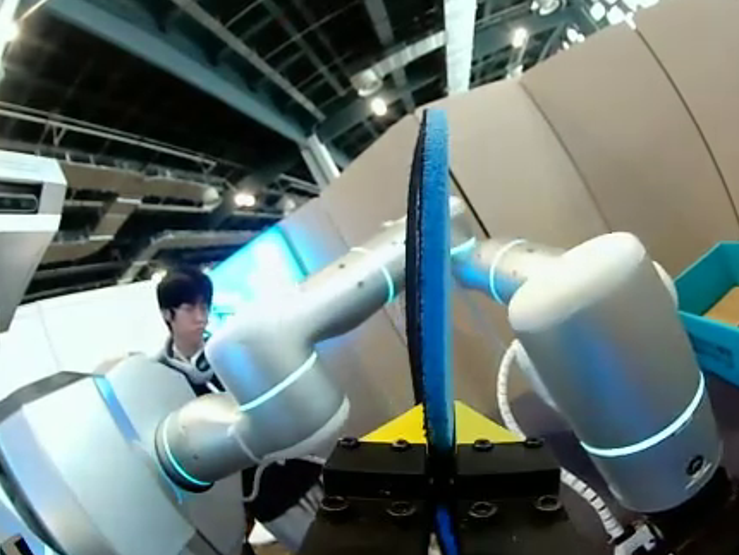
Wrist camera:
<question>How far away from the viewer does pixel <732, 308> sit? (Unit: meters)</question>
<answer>Roughly 0.53 m</answer>
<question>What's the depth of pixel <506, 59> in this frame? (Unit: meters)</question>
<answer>Roughly 5.65 m</answer>
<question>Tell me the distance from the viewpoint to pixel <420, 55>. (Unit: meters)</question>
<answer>Roughly 5.31 m</answer>
